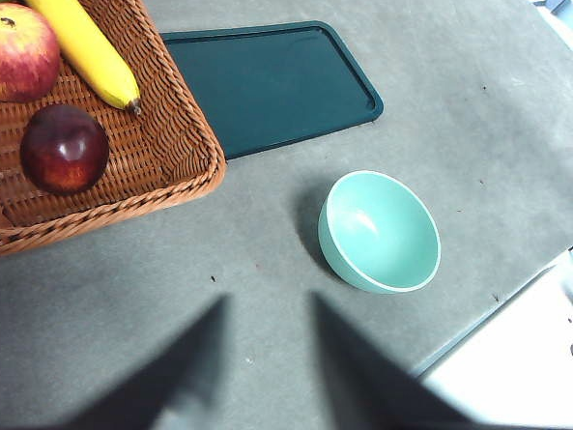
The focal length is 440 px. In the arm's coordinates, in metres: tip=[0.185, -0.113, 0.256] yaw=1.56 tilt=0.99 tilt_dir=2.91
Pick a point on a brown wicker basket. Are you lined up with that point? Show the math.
Brown wicker basket: at (172, 111)
Going straight down, the gripper lands at: (164, 422)
Error right in the picture ≈ -0.034 m
Error up in the picture ≈ 0.236 m
Picture right, in the arm's axes = (cos(yaw), sin(yaw)) = (cos(1.56), sin(1.56)) = (0.011, 1.000)
Picture up, in the arm's axes = (-sin(yaw), cos(yaw)) = (-1.000, 0.011)
Move = error right · picture right + error up · picture up = -0.034 · (0.011, 1.000) + 0.236 · (-1.000, 0.011) = (-0.236, -0.031) m
Target = tip + move = (0.185, -0.113) + (-0.236, -0.031) = (-0.051, -0.144) m
Distance to move = √((-0.236)² + (-0.031)²) = 0.238 m
Lined up (within 0.02 m)? 0.238 ≥ 0.02, so no
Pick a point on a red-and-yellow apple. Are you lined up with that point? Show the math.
Red-and-yellow apple: at (9, 50)
Going straight down, the gripper lands at: (164, 422)
Error right in the picture ≈ -0.154 m
Error up in the picture ≈ 0.225 m
Picture right, in the arm's axes = (cos(yaw), sin(yaw)) = (cos(1.56), sin(1.56)) = (0.011, 1.000)
Picture up, in the arm's axes = (-sin(yaw), cos(yaw)) = (-1.000, 0.011)
Move = error right · picture right + error up · picture up = -0.154 · (0.011, 1.000) + 0.225 · (-1.000, 0.011) = (-0.227, -0.152) m
Target = tip + move = (0.185, -0.113) + (-0.227, -0.152) = (-0.042, -0.265) m
Distance to move = √((-0.227)² + (-0.152)²) = 0.273 m
Lined up (within 0.02 m)? 0.273 ≥ 0.02, so no
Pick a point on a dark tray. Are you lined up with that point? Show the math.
Dark tray: at (264, 82)
Going straight down, the gripper lands at: (164, 422)
Error right in the picture ≈ 0.063 m
Error up in the picture ≈ 0.354 m
Picture right, in the arm's axes = (cos(yaw), sin(yaw)) = (cos(1.56), sin(1.56)) = (0.011, 1.000)
Picture up, in the arm's axes = (-sin(yaw), cos(yaw)) = (-1.000, 0.011)
Move = error right · picture right + error up · picture up = 0.063 · (0.011, 1.000) + 0.354 · (-1.000, 0.011) = (-0.353, 0.067) m
Target = tip + move = (0.185, -0.113) + (-0.353, 0.067) = (-0.168, -0.046) m
Distance to move = √((-0.353)² + 0.067²) = 0.359 m
Lined up (within 0.02 m)? 0.359 ≥ 0.02, so no
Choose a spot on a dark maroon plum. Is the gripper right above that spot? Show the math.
Dark maroon plum: at (64, 149)
Going straight down, the gripper lands at: (164, 422)
Error right in the picture ≈ -0.101 m
Error up in the picture ≈ 0.156 m
Picture right, in the arm's axes = (cos(yaw), sin(yaw)) = (cos(1.56), sin(1.56)) = (0.011, 1.000)
Picture up, in the arm's axes = (-sin(yaw), cos(yaw)) = (-1.000, 0.011)
Move = error right · picture right + error up · picture up = -0.101 · (0.011, 1.000) + 0.156 · (-1.000, 0.011) = (-0.157, -0.099) m
Target = tip + move = (0.185, -0.113) + (-0.157, -0.099) = (0.028, -0.212) m
Distance to move = √((-0.157)² + (-0.099)²) = 0.186 m
Lined up (within 0.02 m)? 0.186 ≥ 0.02, so no
